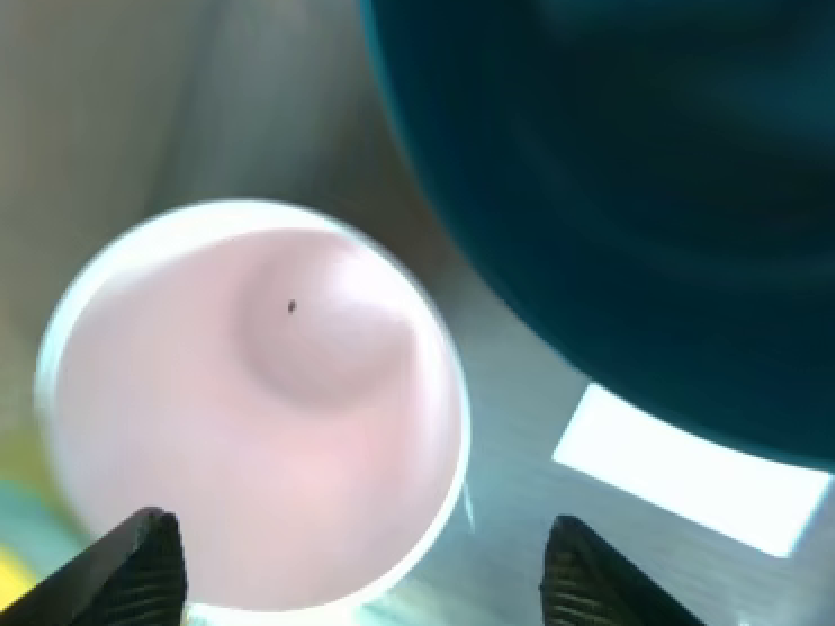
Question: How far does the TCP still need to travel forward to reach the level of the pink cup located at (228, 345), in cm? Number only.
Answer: 10.7

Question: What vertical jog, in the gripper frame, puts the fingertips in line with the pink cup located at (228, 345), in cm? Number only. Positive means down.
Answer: 2.3

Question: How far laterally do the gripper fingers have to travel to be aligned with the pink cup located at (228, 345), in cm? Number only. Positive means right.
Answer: -3.5

